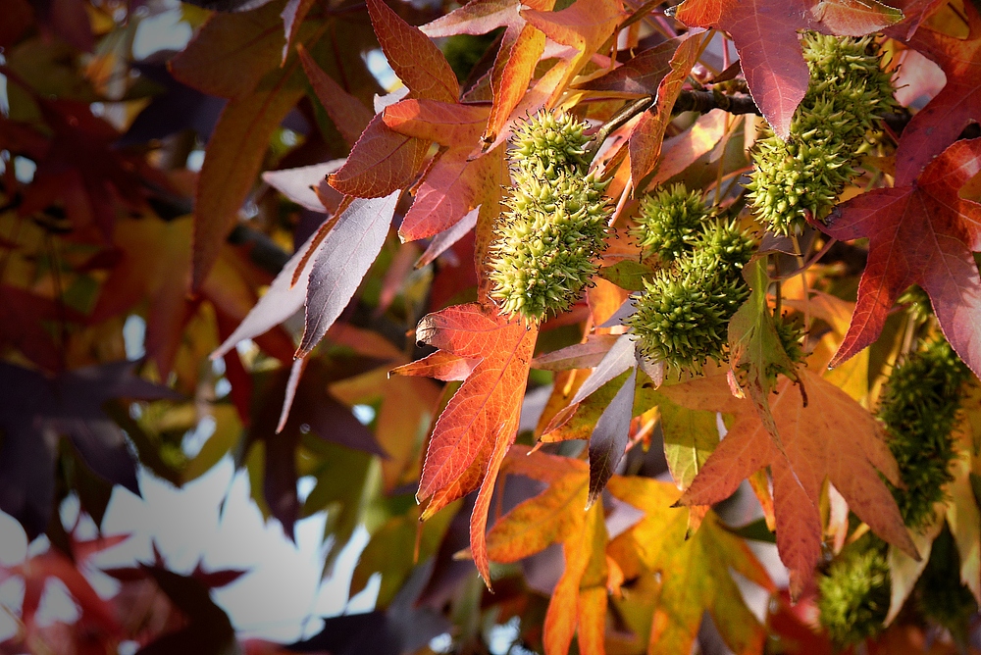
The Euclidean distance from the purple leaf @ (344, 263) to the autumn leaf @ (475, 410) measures 6.0 cm.
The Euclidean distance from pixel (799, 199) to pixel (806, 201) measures 0.3 cm.
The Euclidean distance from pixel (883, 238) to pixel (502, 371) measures 12.3 cm.
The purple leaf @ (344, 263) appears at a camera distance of 37.2 cm.
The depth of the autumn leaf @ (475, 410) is 37.6 cm.
